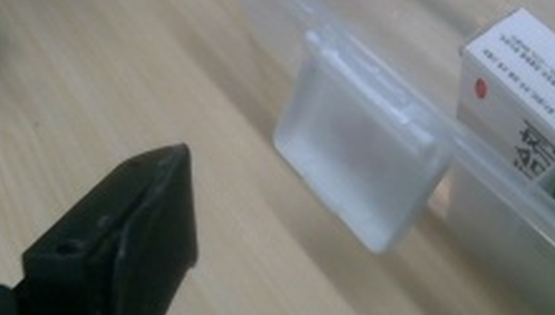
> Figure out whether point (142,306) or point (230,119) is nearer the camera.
point (142,306)
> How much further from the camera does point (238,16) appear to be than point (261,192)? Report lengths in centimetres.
~5.6 centimetres
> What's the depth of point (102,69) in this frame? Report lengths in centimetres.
~34.5 centimetres
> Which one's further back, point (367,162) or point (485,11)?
point (485,11)
